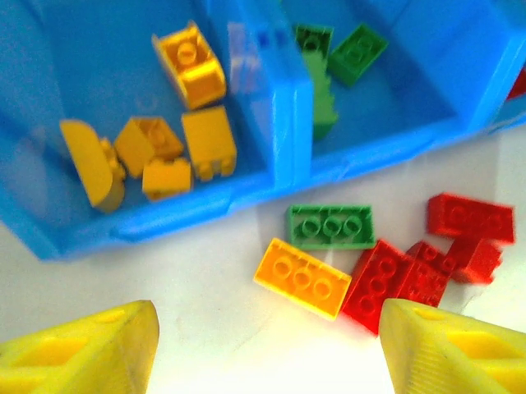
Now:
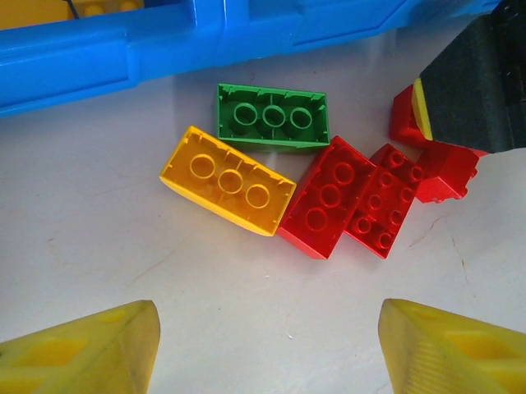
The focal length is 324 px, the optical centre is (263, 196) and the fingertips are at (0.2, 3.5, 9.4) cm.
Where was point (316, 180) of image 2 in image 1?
[366, 273]
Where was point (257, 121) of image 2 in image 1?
[320, 231]
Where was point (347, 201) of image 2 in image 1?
[391, 290]
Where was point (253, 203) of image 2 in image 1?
[319, 294]
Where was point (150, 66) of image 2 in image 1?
[242, 205]
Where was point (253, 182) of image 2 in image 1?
[319, 278]
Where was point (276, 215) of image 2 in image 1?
[337, 303]
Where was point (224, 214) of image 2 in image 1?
[299, 302]
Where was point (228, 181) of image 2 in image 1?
[300, 278]
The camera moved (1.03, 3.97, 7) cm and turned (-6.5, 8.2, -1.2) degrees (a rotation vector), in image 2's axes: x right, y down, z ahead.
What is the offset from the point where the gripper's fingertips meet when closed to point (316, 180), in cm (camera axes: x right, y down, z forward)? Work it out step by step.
Same point in image 1: (366, 273)
Lens distortion: small
Without the rotation = (366, 273) rotated by (6.5, -8.2, 1.2) degrees = (314, 235)
Shift in y = 235 - 180 = 55 px
Pixels from centre = 235 - 196 = 39 px
Depth = (focal length · move down - pixels from centre · move ahead) / shift = (324 · 3.97 - 39 · 7) / 55 = (1286.28 - 273) / 55 = 1013.28 / 55 = 18.4 cm
Right of the camera = (x - centre x) · depth / focal length = (316 - 263) · 18.4 / 324 = 3.0 cm
Down from the camera = (y - centre y) · depth / focal length = (180 - 196) · 18.4 / 324 = -0.9 cm
Offset = (right, down, depth) - fingertips = (3.0, -0.9, 18.4) - (0.2, 3.5, 9.4) = (2.8, -4.4, 9.0) cm
Would the fingertips close on that exact spot? no
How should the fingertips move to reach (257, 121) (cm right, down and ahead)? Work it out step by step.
Same point in image 1: (320, 231)
Lens distortion: small
Without the rotation = (320, 231) rotated by (6.5, -8.2, 1.2) degrees = (272, 194)
Shift in y = 194 - 121 = 73 px
Pixels from centre = 194 - 196 = -2 px
Depth = (focal length · move down - pixels from centre · move ahead) / shift = (324 · 3.97 - (-2) · 7) / 73 = (1286.28 - (-14)) / 73 = 1300.28 / 73 = 17.8 cm
Right of the camera = (x - centre x) · depth / focal length = (257 - 263) · 17.8 / 324 = -0.3 cm
Down from the camera = (y - centre y) · depth / focal length = (121 - 196) · 17.8 / 324 = -4.1 cm
Offset = (right, down, depth) - fingertips = (-0.3, -4.1, 17.8) - (0.2, 3.5, 9.4) = (-0.5, -7.6, 8.4) cm
Would the fingertips close on that exact spot? no
